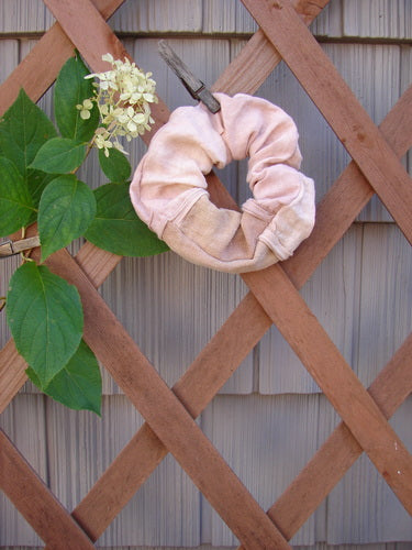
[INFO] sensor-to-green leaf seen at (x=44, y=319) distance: 596 millimeters
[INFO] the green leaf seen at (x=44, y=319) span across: 61 millimeters
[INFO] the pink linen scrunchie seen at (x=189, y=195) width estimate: 152 millimeters
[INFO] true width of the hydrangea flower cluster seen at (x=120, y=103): 53 millimeters
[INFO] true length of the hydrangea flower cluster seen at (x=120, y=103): 78 millimeters
